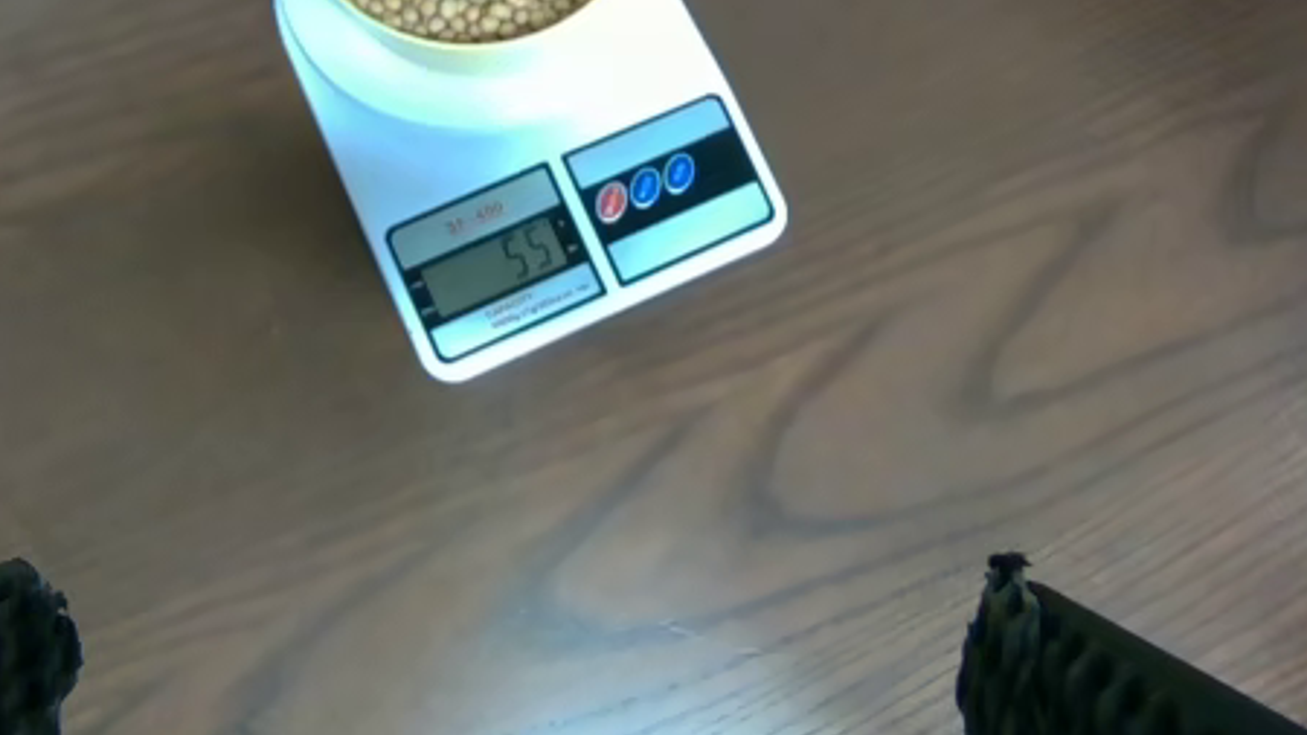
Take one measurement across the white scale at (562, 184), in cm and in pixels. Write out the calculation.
Real span ≈ 15.1 cm
Edges: (337, 167), (687, 12)
Span in pixels = √((687 - 337)² + (167 - 12)²) = 383 px
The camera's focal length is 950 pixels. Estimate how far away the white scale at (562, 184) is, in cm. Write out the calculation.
Distance = focal length · real span / span in pixels = 950 · 15.1 / 383 = 37.5 cm
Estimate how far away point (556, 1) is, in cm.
34.3
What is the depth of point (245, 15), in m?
0.395
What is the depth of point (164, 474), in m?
0.348
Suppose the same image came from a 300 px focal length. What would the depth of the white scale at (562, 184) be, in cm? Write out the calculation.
Distance = focal length · real span / span in pixels = 300 · 15.1 / 383 = 11.8 cm
